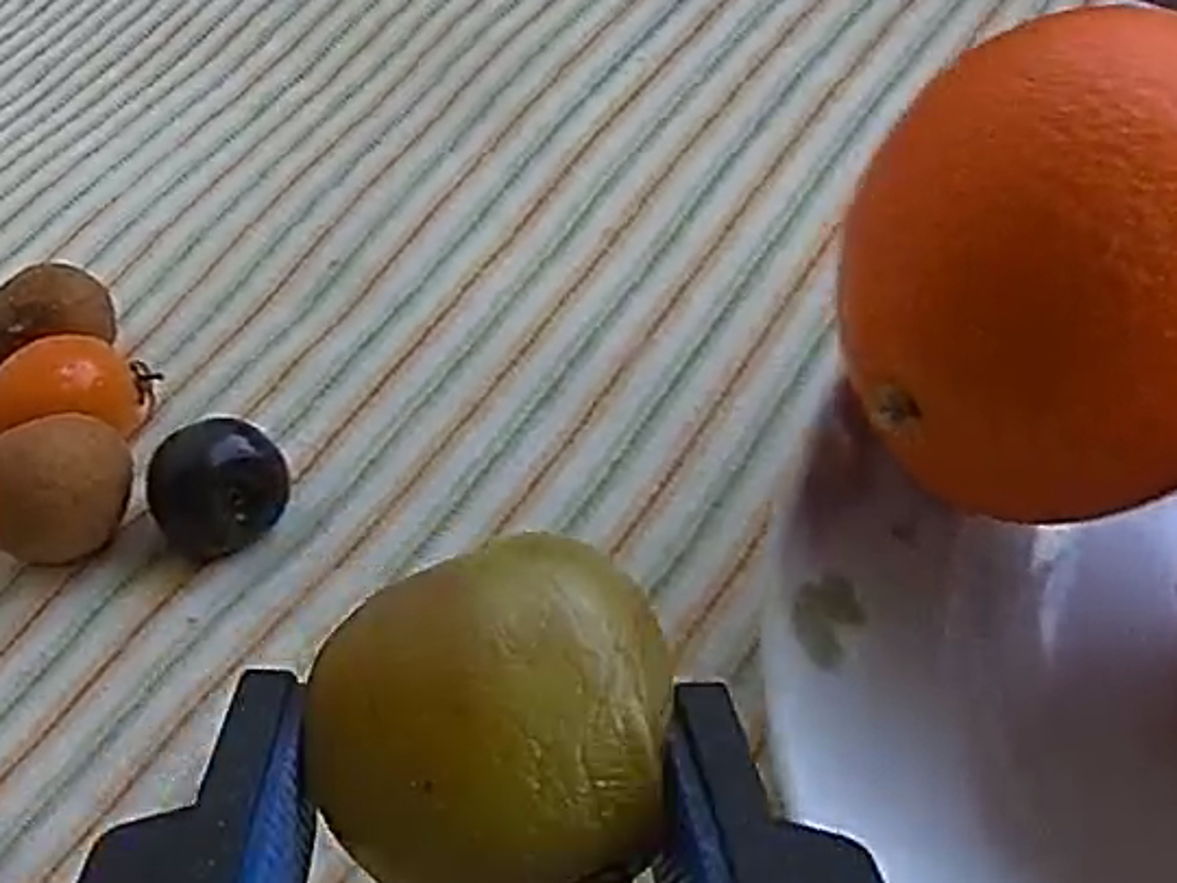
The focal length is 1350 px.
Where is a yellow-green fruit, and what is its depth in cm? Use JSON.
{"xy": [493, 722], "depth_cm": 10.1}
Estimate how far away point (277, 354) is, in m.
0.254
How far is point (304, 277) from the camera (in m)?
0.268
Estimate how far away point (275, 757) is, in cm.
10.4
